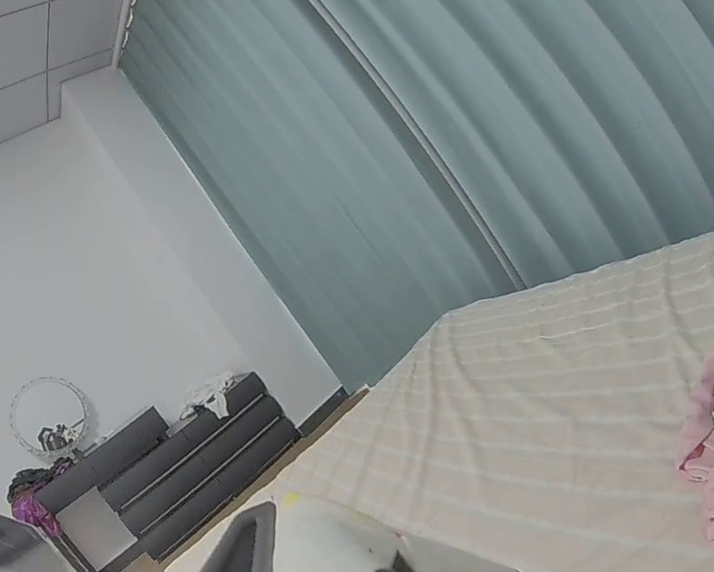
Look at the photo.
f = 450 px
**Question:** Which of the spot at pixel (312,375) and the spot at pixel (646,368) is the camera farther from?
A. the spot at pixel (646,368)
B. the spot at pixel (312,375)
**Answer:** B

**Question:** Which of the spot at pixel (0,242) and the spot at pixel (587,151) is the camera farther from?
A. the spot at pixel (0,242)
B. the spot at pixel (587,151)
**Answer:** A

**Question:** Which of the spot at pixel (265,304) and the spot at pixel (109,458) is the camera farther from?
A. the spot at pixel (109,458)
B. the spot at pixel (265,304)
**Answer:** B

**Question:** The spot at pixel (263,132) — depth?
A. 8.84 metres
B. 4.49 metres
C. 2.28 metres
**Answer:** C

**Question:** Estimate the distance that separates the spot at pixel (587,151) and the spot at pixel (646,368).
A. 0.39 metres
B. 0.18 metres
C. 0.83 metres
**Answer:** C

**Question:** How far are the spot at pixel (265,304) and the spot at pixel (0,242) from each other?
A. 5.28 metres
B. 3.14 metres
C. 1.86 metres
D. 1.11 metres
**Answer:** C

